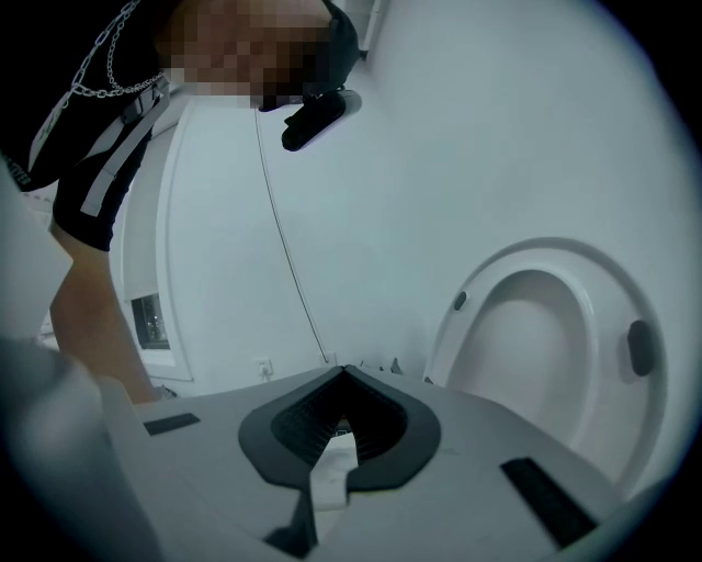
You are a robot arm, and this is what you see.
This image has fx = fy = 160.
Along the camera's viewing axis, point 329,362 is 76.7 centimeters out.
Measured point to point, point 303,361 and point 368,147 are 118.4 centimeters apart.
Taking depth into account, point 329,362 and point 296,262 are 50.6 centimeters apart.
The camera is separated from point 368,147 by 77.4 centimeters.
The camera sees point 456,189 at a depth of 62.4 centimeters.
